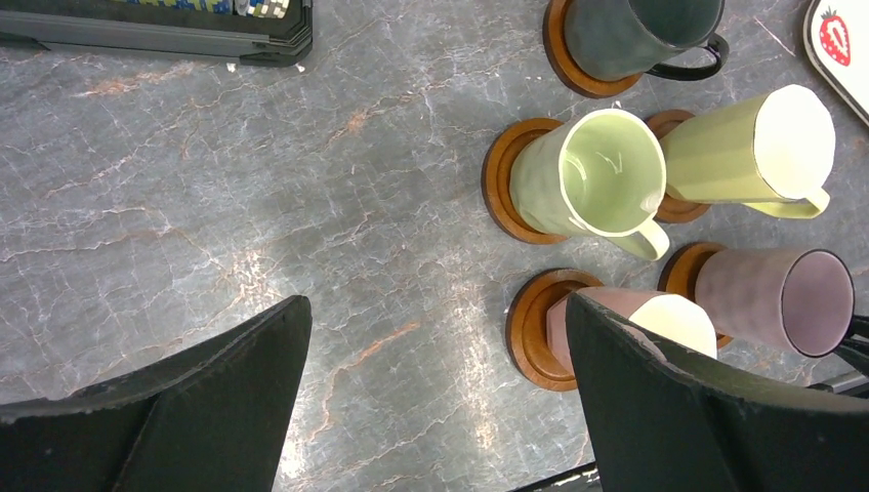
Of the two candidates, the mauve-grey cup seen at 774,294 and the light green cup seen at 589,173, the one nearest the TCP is the light green cup.
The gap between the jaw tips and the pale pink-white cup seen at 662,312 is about 20.2 cm.
